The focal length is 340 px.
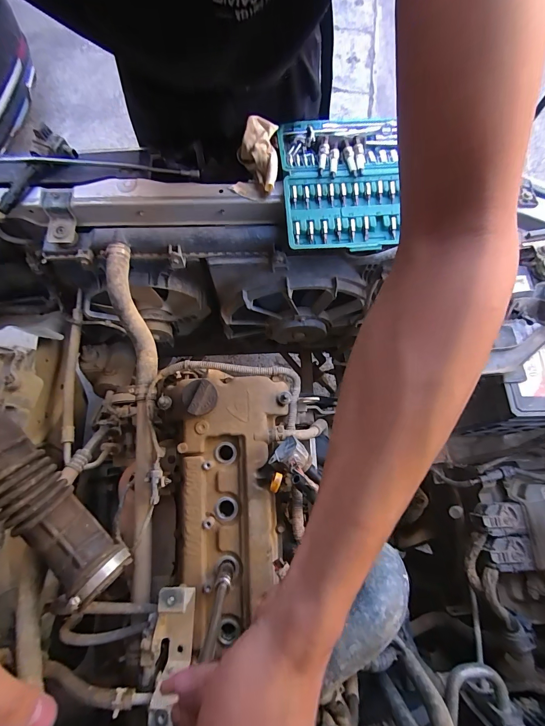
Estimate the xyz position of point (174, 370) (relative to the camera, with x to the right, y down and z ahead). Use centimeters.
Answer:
(-16.8, 1.3, 57.9)

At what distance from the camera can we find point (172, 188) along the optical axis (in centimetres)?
57.3

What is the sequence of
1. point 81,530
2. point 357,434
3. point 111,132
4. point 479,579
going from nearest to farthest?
point 357,434
point 81,530
point 479,579
point 111,132

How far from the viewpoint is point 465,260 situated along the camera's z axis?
0.195 metres

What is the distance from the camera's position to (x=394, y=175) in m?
0.559

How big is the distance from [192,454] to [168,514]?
0.174 metres

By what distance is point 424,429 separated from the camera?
19.0 cm

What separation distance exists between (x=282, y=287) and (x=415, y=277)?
419mm

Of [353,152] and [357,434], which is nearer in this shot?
[357,434]

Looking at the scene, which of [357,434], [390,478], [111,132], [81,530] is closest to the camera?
[390,478]

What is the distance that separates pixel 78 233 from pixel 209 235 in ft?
0.755

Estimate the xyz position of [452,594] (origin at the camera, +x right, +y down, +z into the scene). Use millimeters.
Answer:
(350, 449, 655)

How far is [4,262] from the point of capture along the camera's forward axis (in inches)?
30.72

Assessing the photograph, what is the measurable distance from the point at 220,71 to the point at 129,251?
308 mm

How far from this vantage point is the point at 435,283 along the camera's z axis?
0.202 m

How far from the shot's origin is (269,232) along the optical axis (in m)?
0.577

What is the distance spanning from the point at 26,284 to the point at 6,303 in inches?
2.58

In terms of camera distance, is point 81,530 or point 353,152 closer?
point 81,530

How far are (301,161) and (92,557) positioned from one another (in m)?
0.666

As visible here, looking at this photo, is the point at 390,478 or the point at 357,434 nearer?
the point at 390,478

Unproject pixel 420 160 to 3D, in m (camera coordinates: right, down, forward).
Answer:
(0.088, -0.121, 0.201)

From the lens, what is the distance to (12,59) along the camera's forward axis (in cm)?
192.0

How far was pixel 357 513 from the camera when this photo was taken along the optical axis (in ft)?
0.629
